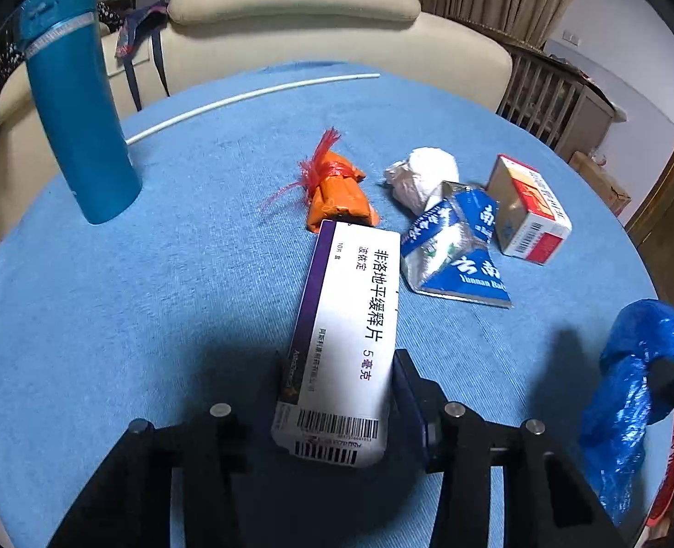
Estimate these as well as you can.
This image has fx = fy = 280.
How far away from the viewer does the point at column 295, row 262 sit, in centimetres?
17
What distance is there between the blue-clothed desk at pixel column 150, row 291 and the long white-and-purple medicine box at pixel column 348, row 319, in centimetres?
12
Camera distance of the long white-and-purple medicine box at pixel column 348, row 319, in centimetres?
12
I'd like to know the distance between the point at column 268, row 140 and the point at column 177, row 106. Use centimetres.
22
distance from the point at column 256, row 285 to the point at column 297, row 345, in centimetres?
5
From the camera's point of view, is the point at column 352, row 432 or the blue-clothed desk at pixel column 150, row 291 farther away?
blue-clothed desk at pixel column 150, row 291
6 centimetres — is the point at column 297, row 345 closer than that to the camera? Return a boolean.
false
